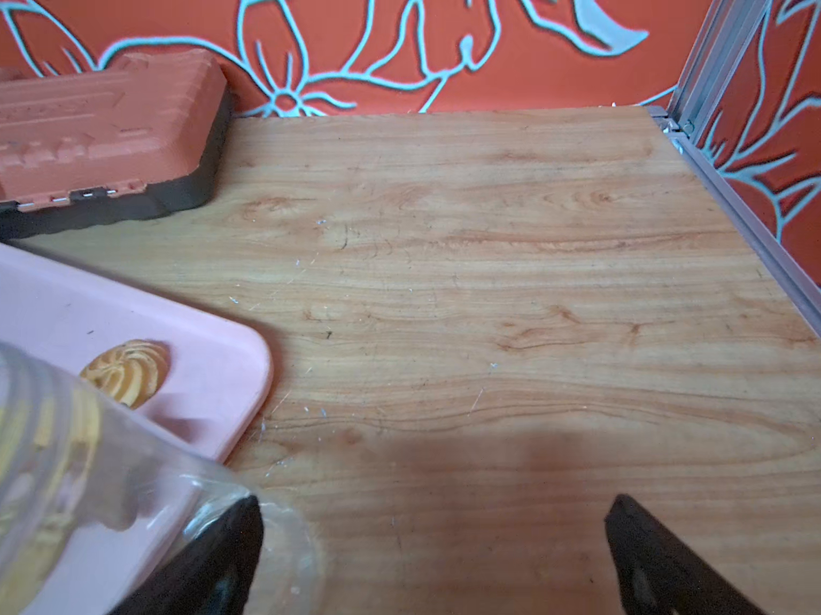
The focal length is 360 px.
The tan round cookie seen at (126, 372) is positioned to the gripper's left.
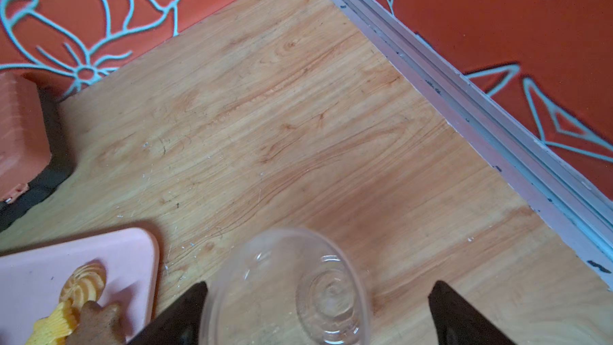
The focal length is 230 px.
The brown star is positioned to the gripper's left.
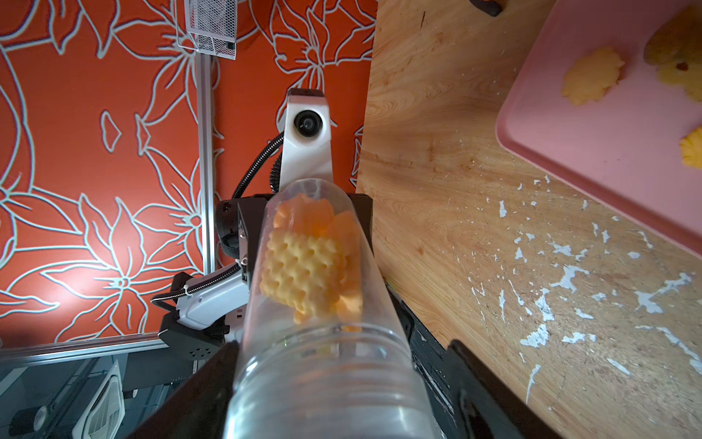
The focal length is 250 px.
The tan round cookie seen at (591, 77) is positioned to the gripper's right.
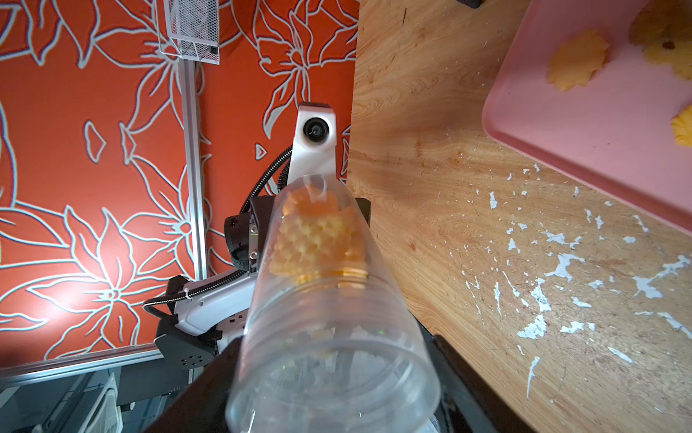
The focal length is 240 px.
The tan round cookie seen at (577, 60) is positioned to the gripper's right.
